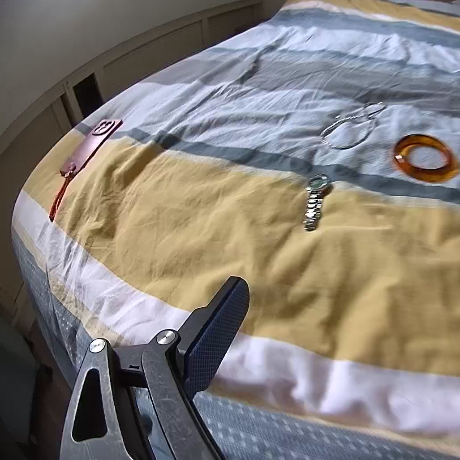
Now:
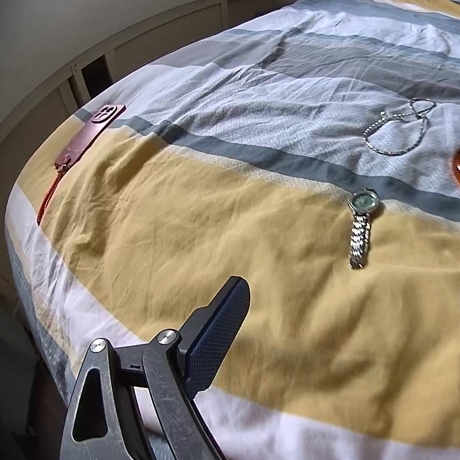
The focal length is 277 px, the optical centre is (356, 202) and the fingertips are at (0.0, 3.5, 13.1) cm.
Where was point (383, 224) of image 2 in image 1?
[331, 198]
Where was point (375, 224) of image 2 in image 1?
[325, 199]
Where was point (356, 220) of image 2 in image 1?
[311, 197]
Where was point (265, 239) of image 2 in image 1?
[242, 212]
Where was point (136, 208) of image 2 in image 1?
[141, 199]
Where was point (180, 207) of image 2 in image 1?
[177, 196]
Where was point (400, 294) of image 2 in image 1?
[340, 244]
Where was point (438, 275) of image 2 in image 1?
[370, 231]
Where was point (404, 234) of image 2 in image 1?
[346, 205]
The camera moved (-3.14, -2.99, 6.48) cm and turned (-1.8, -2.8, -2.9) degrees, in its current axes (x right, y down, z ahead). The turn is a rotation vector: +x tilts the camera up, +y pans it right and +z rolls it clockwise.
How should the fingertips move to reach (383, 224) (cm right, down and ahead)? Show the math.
Same point in image 1: (331, 198)
Lens distortion: small
Without the rotation = (331, 198) rotated by (1.8, 2.8, 2.9) degrees = (345, 188)
Disparity in x = 345 − 383 = -38 px
Pixels from centre = 345 − 356 = -11 px
Depth = (focal length × move right − pixels from centre × move ahead) / disparity = (277 × (-3.14) − (-11) × 6.48) / (-38) = (-869.78 − (-71.28)) / (-38) = -798.5 / (-38) = 21.0 cm
Right of the camera = (x − centre x) × depth / focal length = (383 − 356) × 21.0 / 277 = 2.0 cm
Down from the camera = (y − centre y) × depth / focal length = (224 − 202) × 21.0 / 277 = 1.7 cm
From the fingertips = (right, down, depth) − fingertips = (2.0, 1.7, 21.0) − (0.0, 3.5, 13.1) = (2.0, -1.8, 7.9) cm
Is that point where the fingertips would close? no
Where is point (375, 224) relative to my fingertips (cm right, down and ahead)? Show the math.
Same point in image 1: (325, 199)
Lens distortion: small
Without the rotation = (325, 199) rotated by (1.8, 2.8, 2.9) degrees = (339, 189)
Disparity in x = 339 − 375 = -36 px
Pixels from centre = 339 − 356 = -17 px
Depth = (focal length × move right − pixels from centre × move ahead) / disparity = (277 × (-3.14) − (-17) × 6.48) / (-36) = (-869.78 − (-110.16)) / (-36) = -759.62 / (-36) = 21.1 cm
Right of the camera = (x − centre x) × depth / focal length = (375 − 356) × 21.1 / 277 = 1.4 cm
Down from the camera = (y − centre y) × depth / focal length = (224 − 202) × 21.1 / 277 = 1.7 cm
From the fingertips = (right, down, depth) − fingertips = (1.4, 1.7, 21.1) − (0.0, 3.5, 13.1) = (1.4, -1.8, 8.0) cm
Is that point where the fingertips would close? no
